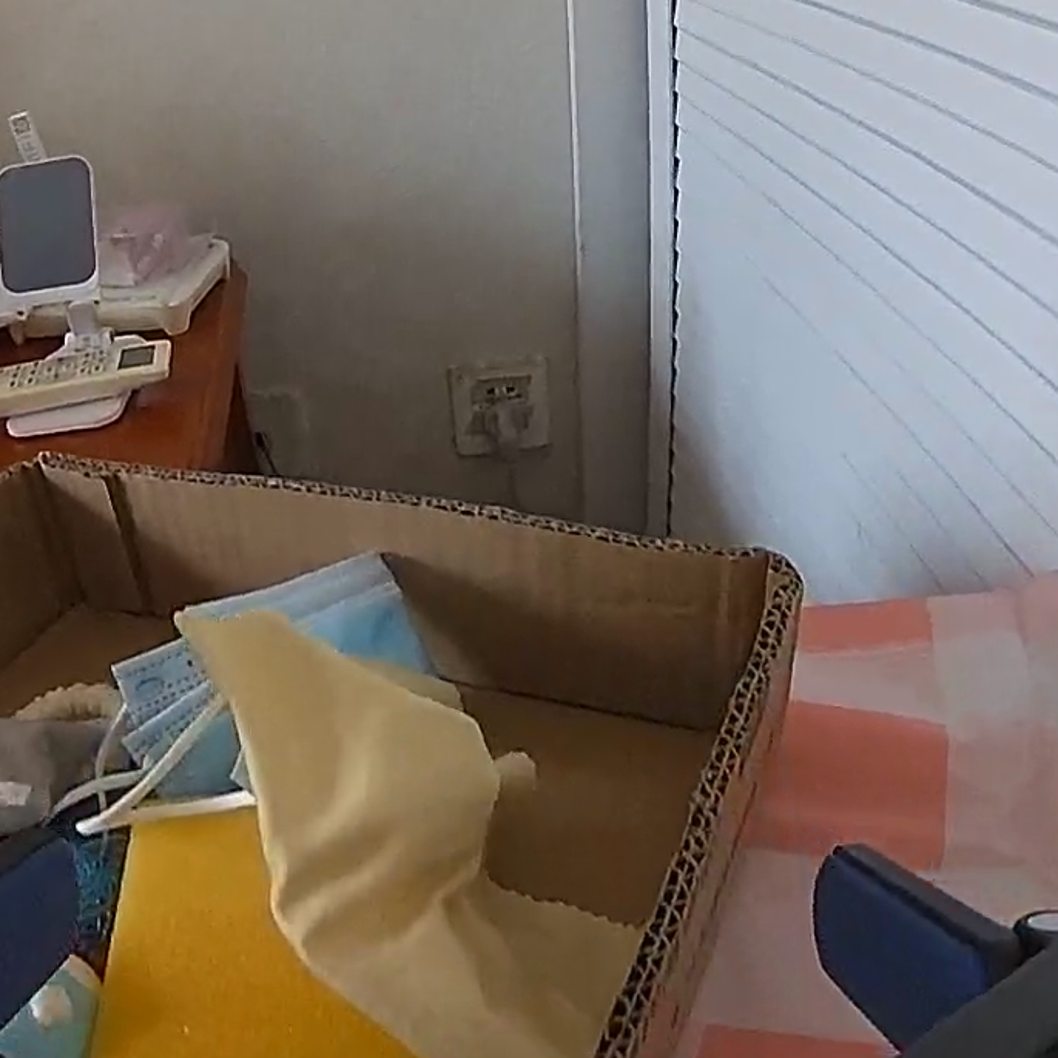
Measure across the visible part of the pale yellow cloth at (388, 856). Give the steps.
True size ≈ 5.4 cm
Opposite edges: (298, 955), (489, 747)
Size in the image = √((489 - 298)² + (955 - 747)²) = 282 px
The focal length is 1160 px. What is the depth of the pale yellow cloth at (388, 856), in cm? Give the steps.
Distance = focal length × true size / size in the image = 1160 × 5.4 / 282 = 22.2 cm
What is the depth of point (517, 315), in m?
0.95
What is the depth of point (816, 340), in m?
0.60
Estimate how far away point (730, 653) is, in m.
0.30
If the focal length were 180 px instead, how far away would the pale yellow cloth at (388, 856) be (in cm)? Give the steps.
Distance = focal length × true size / size in the image = 180 × 5.4 / 282 = 3.4 cm
